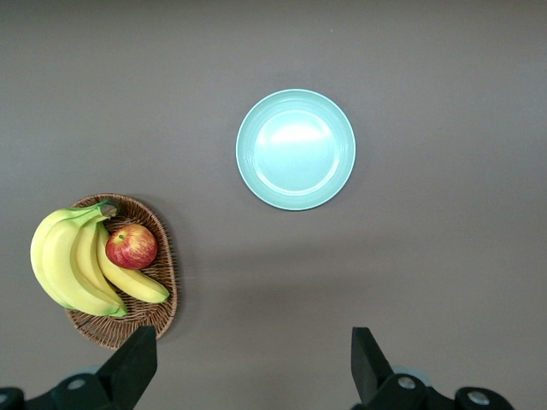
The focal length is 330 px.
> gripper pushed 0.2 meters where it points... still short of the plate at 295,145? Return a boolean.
true
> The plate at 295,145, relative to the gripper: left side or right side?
right
